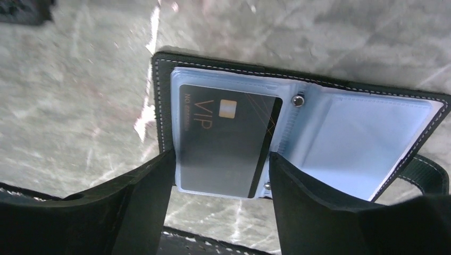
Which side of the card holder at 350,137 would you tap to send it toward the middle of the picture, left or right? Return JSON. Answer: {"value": "right"}
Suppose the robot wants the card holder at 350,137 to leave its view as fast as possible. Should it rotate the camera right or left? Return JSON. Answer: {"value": "left"}
